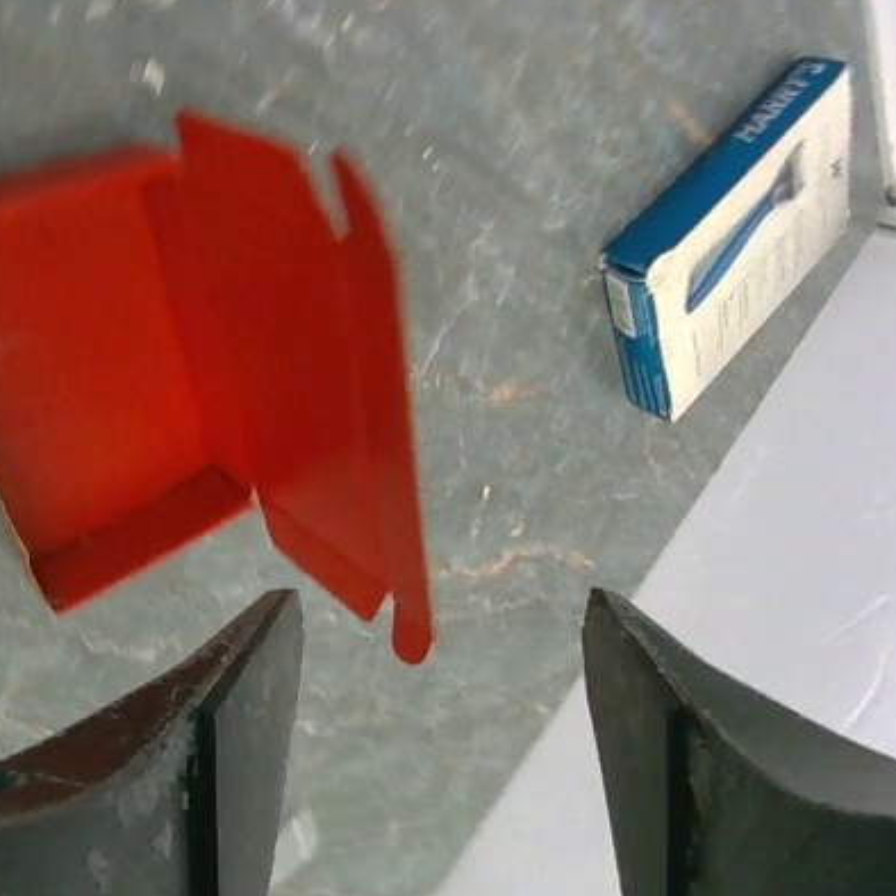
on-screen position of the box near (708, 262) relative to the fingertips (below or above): above
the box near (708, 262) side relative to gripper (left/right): right
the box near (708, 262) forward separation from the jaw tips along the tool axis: 313 mm
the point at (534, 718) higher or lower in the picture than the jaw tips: lower
